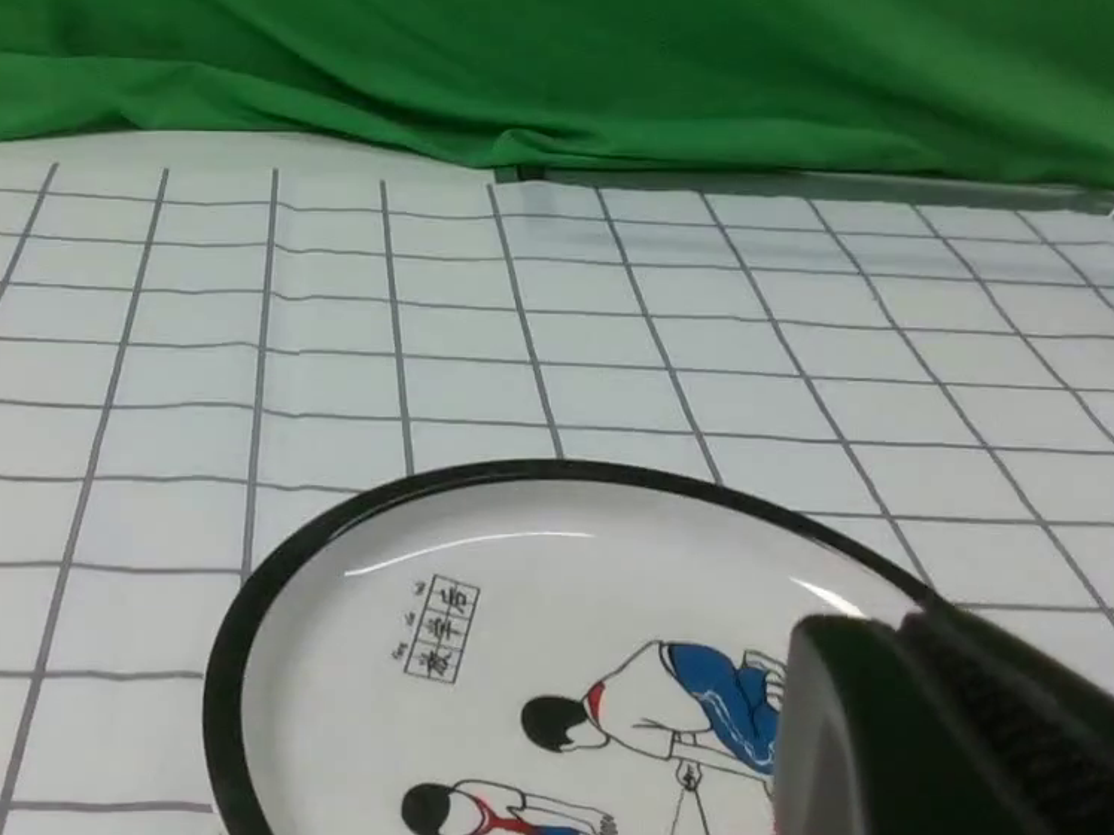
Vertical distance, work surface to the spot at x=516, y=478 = 2.2 centimeters
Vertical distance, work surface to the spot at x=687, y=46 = 5.3 centimeters
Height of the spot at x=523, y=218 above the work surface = 0.0 centimeters
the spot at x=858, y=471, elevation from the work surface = 0.0 centimeters
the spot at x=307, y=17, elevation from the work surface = 5.1 centimeters
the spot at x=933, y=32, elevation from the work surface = 6.8 centimeters
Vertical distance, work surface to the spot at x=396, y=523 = 1.7 centimeters
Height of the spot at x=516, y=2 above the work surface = 6.7 centimeters
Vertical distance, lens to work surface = 23.2 centimeters
